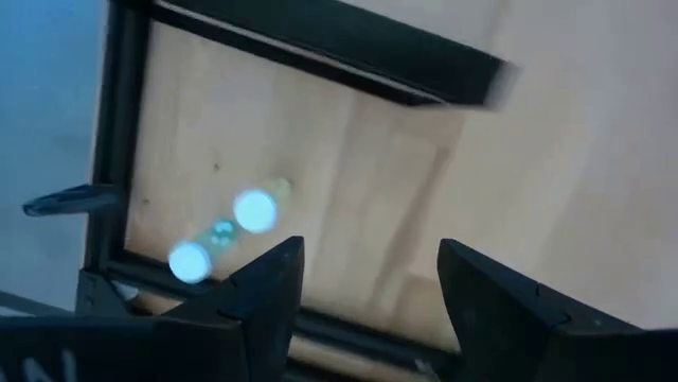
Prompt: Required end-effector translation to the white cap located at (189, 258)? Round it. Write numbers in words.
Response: four inches left, two inches down, four inches forward

